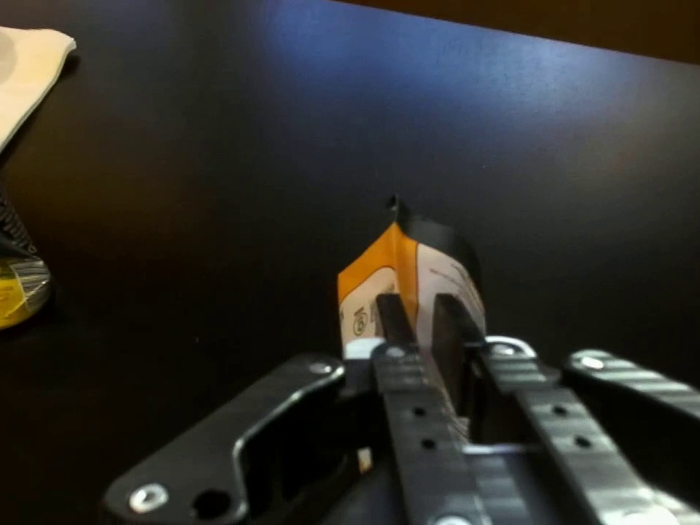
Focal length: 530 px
The point at [535, 121] or the packet at [368, 289]: which one is nearer the camera?
[1] the packet at [368, 289]
[2] the point at [535, 121]
[1]
Give the depth of the point at [67, 394] relative to the camera.
[1] 5.1 inches
[2] 10.5 inches
[2]
How far does the point at [410, 104] lie from the point of view of this shot?
[1] 17.1 inches
[2] 10.1 inches
[3] 28.9 inches
[1]
Please tell me the depth of the point at [620, 253] as seen from the camera.
[1] 14.1 inches
[2] 9.1 inches
[1]
From the camera's point of view, is the point at [572, 71] more than 9 inches away?
[1] No
[2] Yes
[2]
What distance is the point at [57, 55] from the camera at?
[1] 16.5 inches
[2] 9.2 inches
[3] 5.2 inches
[1]
Find out if the point at [141, 319] is farther than 7 inches from the camera
[1] No
[2] Yes
[2]
